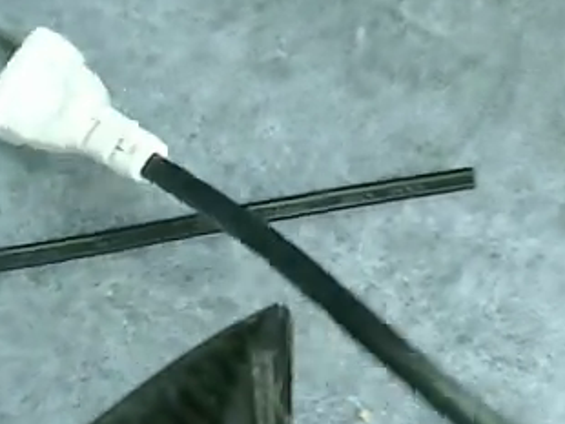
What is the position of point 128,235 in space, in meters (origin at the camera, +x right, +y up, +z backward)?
(-0.035, -0.005, -0.191)

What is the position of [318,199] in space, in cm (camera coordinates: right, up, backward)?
(0.8, 0.3, -19.1)

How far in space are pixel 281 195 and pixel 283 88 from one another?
0.082 ft

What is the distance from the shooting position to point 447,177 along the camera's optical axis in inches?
7.49

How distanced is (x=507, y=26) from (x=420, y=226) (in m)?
0.051

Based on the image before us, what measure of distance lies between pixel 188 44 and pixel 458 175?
0.226 ft

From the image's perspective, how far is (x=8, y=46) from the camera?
0.182m

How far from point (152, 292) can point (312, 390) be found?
46mm

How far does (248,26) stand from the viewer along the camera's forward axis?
0.183 metres

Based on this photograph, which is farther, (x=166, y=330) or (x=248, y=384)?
(x=166, y=330)

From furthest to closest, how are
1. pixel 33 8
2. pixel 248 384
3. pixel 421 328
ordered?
pixel 421 328 > pixel 33 8 > pixel 248 384

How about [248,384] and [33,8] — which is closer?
[248,384]

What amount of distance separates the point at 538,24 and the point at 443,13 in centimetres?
2.3

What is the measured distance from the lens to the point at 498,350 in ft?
0.667

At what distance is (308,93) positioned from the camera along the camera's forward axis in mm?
186

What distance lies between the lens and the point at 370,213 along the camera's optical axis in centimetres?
19.4

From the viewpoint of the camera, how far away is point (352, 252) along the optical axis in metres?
0.196

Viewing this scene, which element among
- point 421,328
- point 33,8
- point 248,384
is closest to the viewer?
point 248,384

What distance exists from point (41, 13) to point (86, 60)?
0.013 metres

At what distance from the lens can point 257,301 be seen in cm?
19.7

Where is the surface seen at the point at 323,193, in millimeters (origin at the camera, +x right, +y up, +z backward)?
(10, 4, -191)

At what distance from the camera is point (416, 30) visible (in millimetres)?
184
